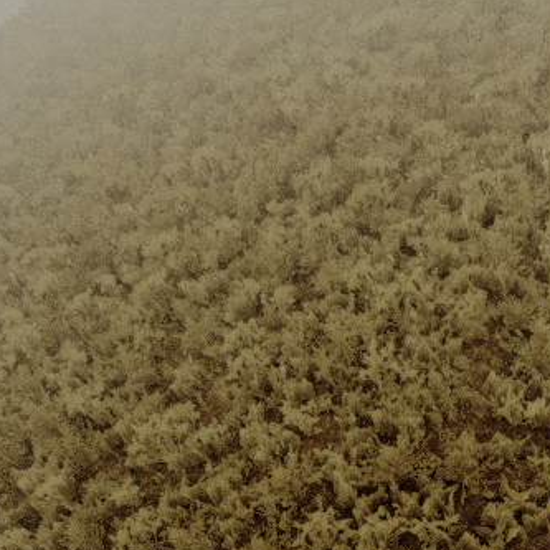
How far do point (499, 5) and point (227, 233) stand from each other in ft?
27.0

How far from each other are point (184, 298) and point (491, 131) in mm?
5244

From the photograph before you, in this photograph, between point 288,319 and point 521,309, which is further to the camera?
point 288,319

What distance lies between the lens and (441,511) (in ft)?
15.4

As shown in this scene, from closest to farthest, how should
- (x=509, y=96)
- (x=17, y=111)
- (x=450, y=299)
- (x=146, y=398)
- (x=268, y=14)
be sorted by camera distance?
(x=450, y=299) → (x=146, y=398) → (x=509, y=96) → (x=268, y=14) → (x=17, y=111)

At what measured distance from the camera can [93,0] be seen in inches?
992

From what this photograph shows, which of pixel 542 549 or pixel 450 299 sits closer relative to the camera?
pixel 542 549

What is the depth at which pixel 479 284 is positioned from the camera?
21.5ft

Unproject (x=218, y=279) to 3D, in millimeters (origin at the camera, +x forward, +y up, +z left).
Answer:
(7865, -105, 847)

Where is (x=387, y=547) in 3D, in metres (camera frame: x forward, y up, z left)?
(4.57, -2.47, -1.01)

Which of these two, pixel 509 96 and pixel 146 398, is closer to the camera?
pixel 146 398

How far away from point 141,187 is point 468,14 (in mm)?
7577

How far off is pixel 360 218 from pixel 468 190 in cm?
147

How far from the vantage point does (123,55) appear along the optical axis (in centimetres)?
1715

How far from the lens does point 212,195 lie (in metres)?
8.80

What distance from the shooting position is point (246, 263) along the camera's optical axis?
7976 mm

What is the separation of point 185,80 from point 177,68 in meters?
1.31

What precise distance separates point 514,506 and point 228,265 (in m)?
5.05

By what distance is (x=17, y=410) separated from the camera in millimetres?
7025

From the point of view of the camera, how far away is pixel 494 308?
5.96 m

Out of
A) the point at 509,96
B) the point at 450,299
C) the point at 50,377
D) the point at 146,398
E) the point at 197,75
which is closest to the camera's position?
the point at 450,299

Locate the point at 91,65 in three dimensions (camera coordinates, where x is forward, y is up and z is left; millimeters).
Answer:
(17537, 6593, 5892)

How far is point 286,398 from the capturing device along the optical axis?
19.7 ft
